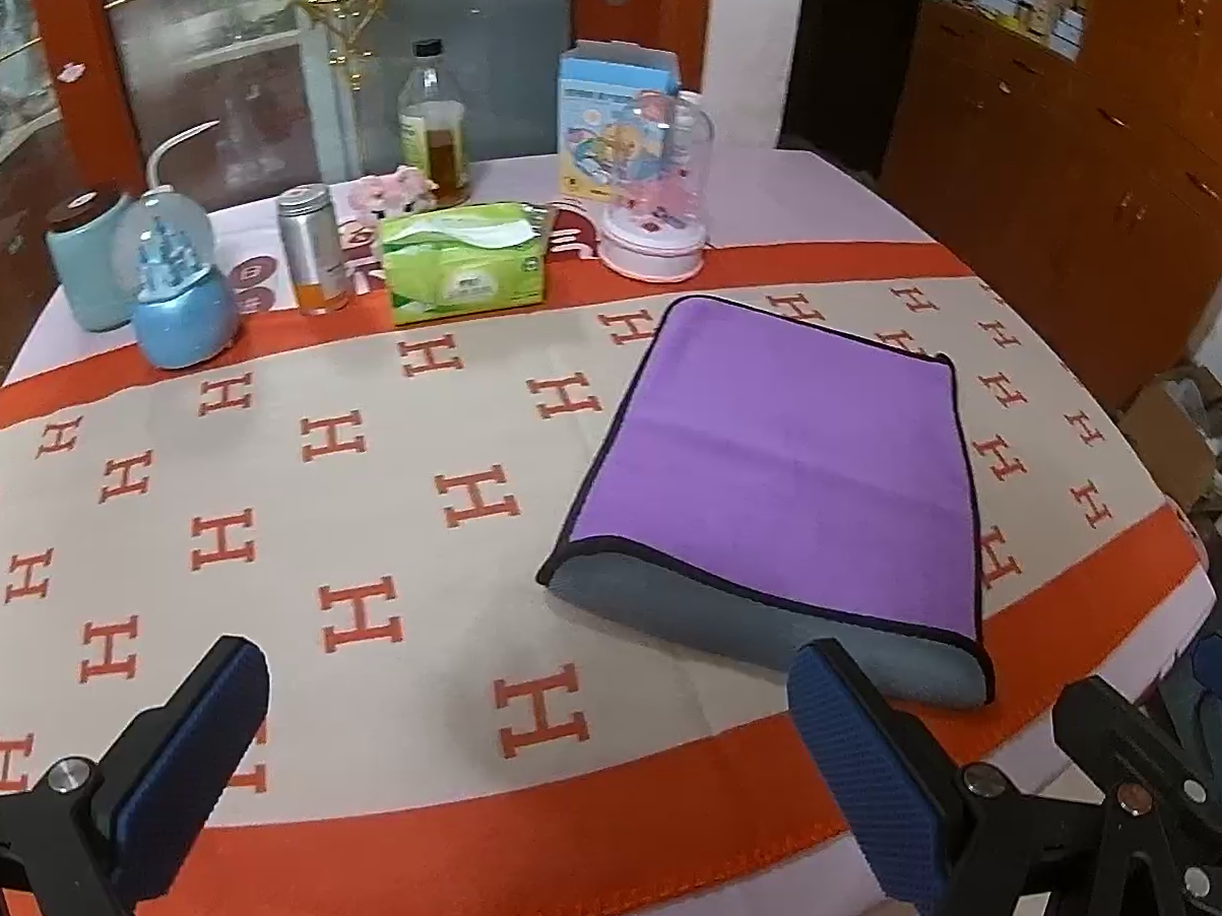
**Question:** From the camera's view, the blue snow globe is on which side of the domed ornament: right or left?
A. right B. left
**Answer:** B.

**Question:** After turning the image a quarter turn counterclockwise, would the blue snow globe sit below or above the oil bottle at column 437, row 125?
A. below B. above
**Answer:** A.

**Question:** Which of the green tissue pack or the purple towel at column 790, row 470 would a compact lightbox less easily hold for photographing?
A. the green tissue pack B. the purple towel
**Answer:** B.

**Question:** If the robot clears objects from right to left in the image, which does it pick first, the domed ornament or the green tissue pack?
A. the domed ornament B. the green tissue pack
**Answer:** A.

